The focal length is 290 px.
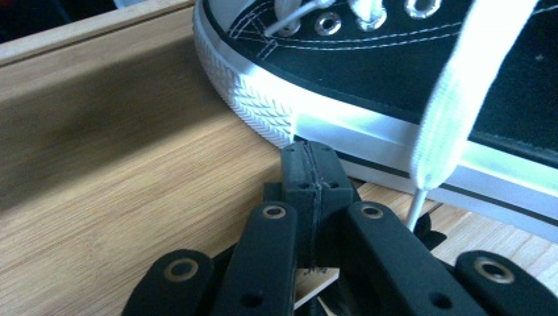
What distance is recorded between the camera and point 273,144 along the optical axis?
0.422 ft

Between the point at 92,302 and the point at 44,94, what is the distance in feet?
0.411

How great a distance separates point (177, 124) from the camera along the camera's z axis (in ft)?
0.450

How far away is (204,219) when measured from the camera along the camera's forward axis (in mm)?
107

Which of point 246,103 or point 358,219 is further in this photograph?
point 246,103

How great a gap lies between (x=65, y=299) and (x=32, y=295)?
1.2 centimetres

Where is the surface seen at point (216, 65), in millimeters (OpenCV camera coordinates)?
(-28, -42, 129)

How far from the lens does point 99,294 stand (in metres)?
0.092

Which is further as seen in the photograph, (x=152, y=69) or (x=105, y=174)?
(x=152, y=69)

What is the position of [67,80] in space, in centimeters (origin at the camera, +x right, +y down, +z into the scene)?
(-12.0, -4.4, 16.1)

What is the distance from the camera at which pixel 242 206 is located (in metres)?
0.110

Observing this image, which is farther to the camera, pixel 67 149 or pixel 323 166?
pixel 67 149

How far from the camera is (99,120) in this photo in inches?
5.57

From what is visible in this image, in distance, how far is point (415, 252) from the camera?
5.8 cm

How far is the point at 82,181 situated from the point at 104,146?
0.73 inches

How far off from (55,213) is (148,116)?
2.24 inches

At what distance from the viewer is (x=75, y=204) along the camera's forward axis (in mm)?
113
